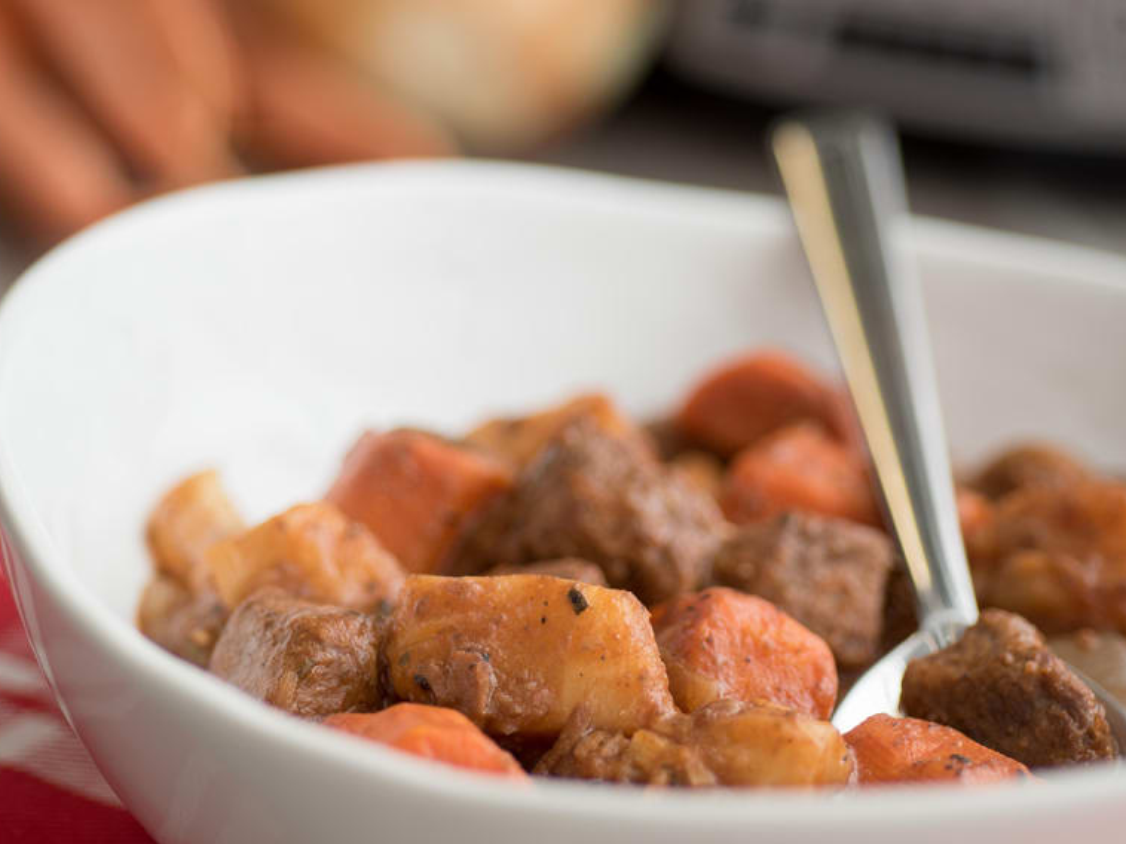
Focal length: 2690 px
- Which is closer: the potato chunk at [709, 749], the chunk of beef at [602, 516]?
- The potato chunk is closer to the camera.
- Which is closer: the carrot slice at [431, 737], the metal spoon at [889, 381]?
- The carrot slice is closer to the camera.
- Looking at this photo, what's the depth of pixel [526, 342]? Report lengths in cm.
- Roughly 58.5 centimetres from the viewpoint.
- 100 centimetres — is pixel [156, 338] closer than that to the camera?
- Yes
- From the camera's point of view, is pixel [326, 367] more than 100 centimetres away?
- No
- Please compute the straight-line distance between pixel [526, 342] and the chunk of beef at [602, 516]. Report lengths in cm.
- That's roughly 11.6 centimetres.
